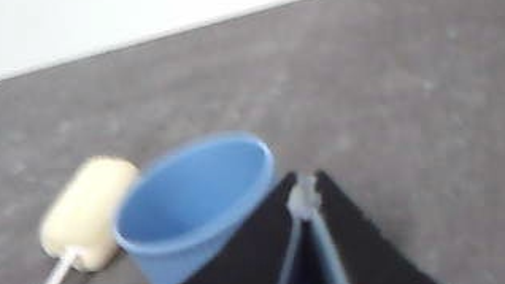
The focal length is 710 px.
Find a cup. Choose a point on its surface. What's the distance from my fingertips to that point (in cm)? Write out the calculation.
Where the fingertips would meet: at (305, 189), depth ≈ 13.4 cm
Cup: at (192, 205), depth ≈ 38.0 cm
Ahead = object depth - fingertip depth = 38.0 - 13.4 = 24.6 cm
Right of the fingertips ≈ -6.0 cm
Down from the fingertips ≈ 5.6 cm
Straight-line distance = √(ahead² + right² + down²) = √(24.6² + (-6.0)² + 5.6²) = 25.9 cm
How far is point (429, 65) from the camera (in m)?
0.590
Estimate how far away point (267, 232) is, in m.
0.103
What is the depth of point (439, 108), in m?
0.528
